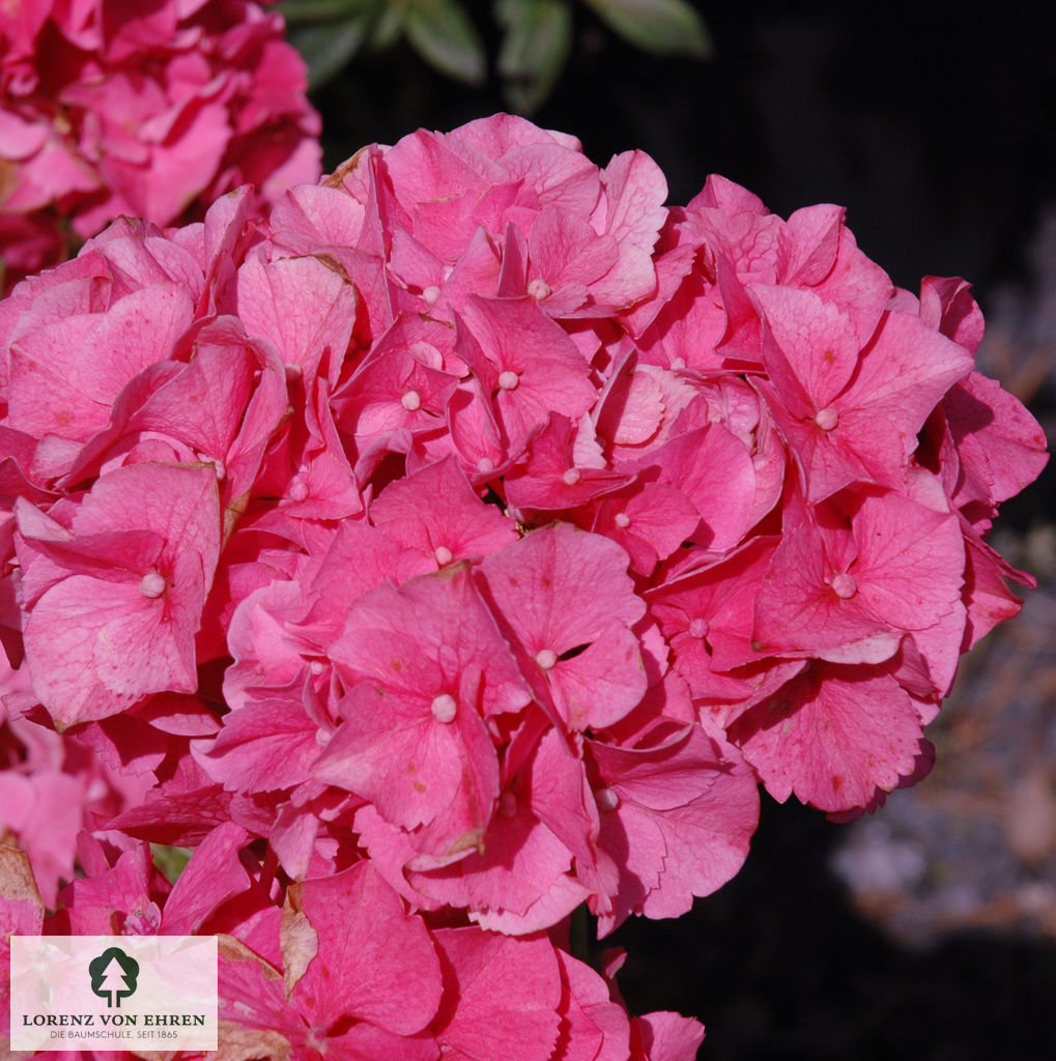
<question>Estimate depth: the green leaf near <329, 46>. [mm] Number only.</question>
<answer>488</answer>
